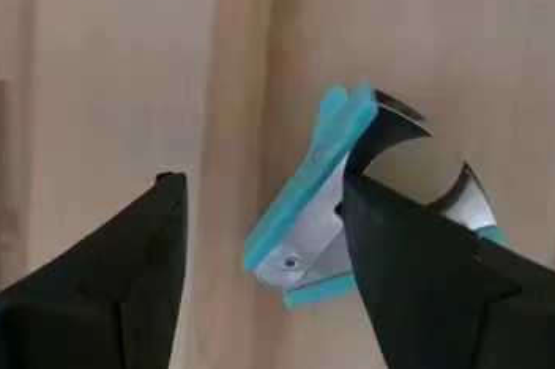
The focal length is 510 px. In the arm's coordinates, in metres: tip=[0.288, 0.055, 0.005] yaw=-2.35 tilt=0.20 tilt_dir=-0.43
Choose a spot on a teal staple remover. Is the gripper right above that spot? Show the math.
Teal staple remover: at (311, 227)
Going straight down, the gripper lands at: (269, 172)
Gap right in the picture ≈ 0.009 m
Gap up in the picture ≈ -0.009 m
Picture right, in the arm's axes = (cos(yaw), sin(yaw)) = (cos(-2.35), sin(-2.35)) = (-0.703, -0.711)
Picture up, in the arm's axes = (-sin(yaw), cos(yaw)) = (0.711, -0.703)
Move = gap right * picture right + gap up * picture up = 0.009 * (-0.703, -0.711) + (-0.009) * (0.711, -0.703) = (-0.013, 0.000) m
Target = tip + move = (0.288, 0.055) + (-0.013, 0.000) = (0.275, 0.055) m
Distance to move = sqrt((-0.013)^2 + 0.000^2) = 0.013 m
Lined up (within 0.02 m)? 0.013 < 0.02, so yes
